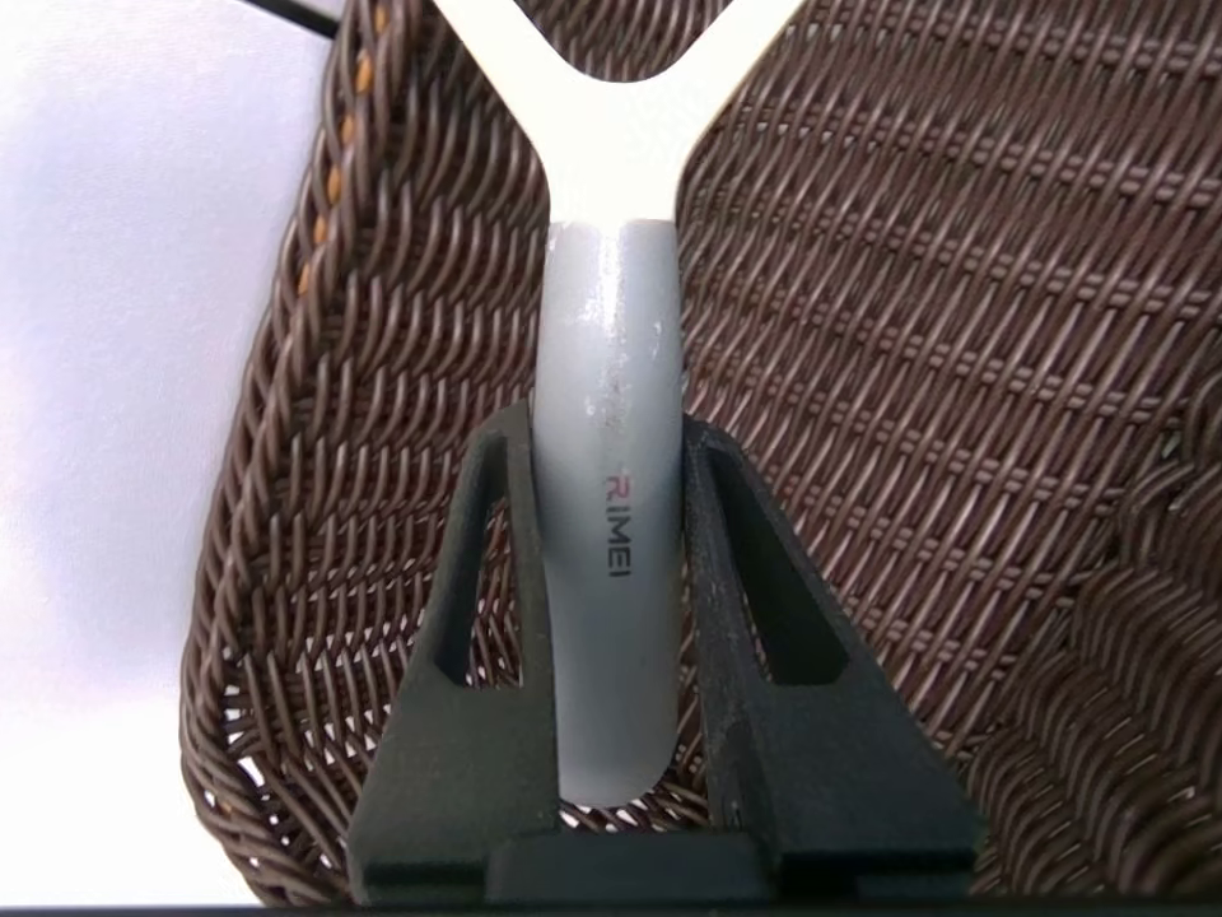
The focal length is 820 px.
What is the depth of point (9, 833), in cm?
21.5
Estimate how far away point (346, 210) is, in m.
0.164
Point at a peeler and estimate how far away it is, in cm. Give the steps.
Pixel: (612, 344)
Endpoints: (617, 83), (617, 804)
Apparent span = 804 - 83 = 721 px
Real span ≈ 12.4 cm
Distance = focal length × real span / apparent span = 820 × 12.4 / 721 = 14.1 cm
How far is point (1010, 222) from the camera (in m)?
0.181
